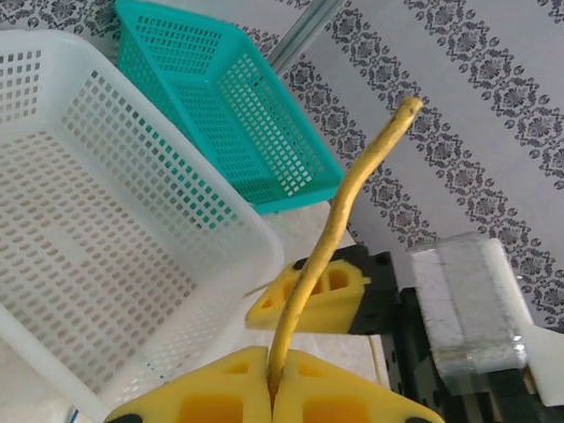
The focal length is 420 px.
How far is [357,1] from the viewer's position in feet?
2.574

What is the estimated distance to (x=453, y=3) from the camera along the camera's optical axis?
0.693 metres

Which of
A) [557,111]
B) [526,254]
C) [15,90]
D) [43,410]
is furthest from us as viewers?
[526,254]

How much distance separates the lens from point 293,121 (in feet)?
2.283

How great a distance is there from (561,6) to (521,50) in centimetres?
7.0

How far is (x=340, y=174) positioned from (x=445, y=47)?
0.287 m

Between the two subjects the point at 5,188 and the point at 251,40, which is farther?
the point at 251,40

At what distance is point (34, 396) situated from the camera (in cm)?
33.5

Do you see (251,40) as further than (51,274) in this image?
Yes

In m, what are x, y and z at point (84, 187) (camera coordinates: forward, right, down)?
(0.468, -0.222, -0.027)

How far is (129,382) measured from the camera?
387mm

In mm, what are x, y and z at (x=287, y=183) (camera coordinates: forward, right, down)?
(711, 9, -47)

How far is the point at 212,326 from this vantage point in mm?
386

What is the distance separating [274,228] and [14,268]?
0.369m

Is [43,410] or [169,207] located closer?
[43,410]

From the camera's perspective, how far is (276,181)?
0.714 meters

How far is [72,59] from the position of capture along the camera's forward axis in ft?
1.477

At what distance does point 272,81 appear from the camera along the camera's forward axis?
70.9 centimetres

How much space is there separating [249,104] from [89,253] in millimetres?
406

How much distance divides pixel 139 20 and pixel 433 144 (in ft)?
1.696

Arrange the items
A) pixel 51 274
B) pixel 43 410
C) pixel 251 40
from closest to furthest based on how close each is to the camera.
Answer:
1. pixel 43 410
2. pixel 51 274
3. pixel 251 40

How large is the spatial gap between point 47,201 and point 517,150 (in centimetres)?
67.1

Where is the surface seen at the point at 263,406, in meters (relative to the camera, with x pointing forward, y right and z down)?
(0.067, -0.003, 0.031)
